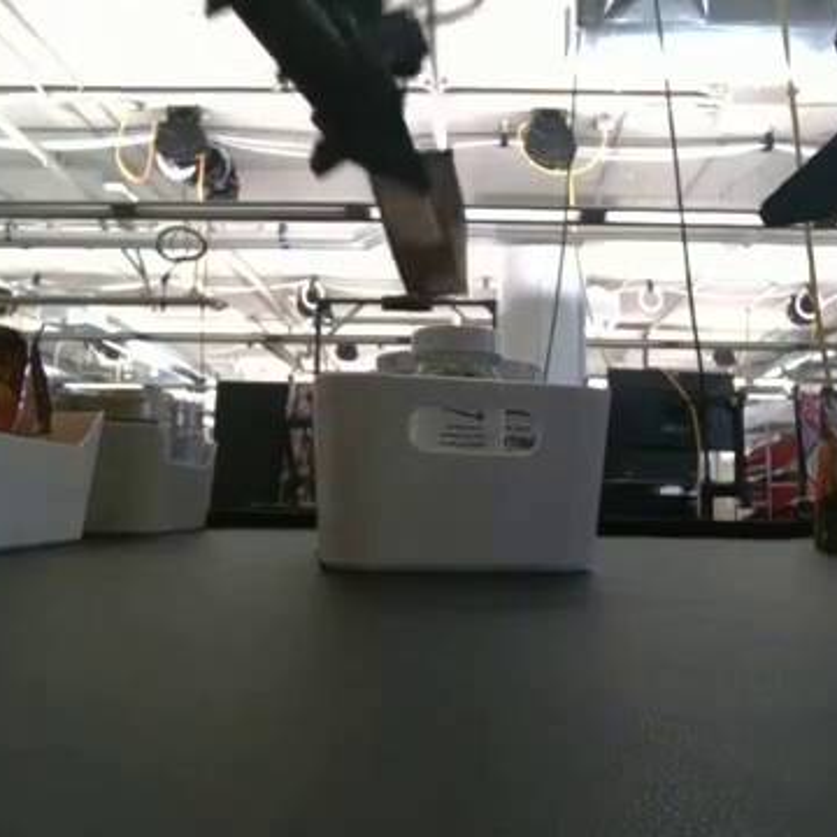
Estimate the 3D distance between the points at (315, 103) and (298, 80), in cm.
2.0
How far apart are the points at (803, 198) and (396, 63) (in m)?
0.36
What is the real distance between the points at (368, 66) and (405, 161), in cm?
9.8
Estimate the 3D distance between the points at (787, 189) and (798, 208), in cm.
1.2
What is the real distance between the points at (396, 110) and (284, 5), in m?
0.11
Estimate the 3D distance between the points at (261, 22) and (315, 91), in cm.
6.3
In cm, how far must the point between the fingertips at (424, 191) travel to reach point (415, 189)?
1.0
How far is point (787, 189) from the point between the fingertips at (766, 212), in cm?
1.5
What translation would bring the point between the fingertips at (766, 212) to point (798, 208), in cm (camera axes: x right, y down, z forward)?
1.2, 0.1, -1.3
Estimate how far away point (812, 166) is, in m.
0.40
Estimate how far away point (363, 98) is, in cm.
56.7
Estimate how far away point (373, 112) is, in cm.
56.7
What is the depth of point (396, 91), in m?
0.58
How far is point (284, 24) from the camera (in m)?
0.57
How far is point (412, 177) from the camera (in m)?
0.60
